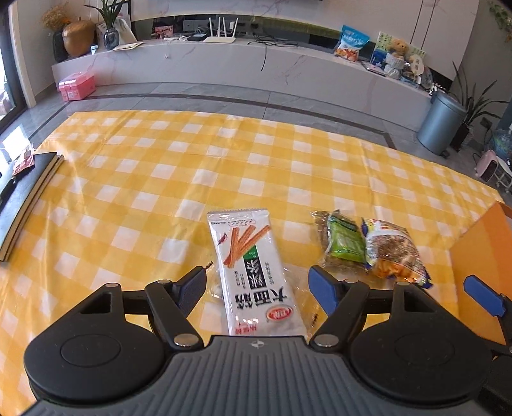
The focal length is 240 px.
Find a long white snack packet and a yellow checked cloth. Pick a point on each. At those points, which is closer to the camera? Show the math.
Long white snack packet: at (260, 305), depth ≈ 18.2 cm
Yellow checked cloth: at (121, 212), depth ≈ 25.4 cm
Depths: 18.2 < 25.4
Closer: long white snack packet
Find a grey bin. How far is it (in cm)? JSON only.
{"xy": [445, 117], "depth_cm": 105.7}
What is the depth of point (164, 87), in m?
1.356
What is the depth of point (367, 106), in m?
1.341
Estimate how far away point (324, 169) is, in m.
0.337
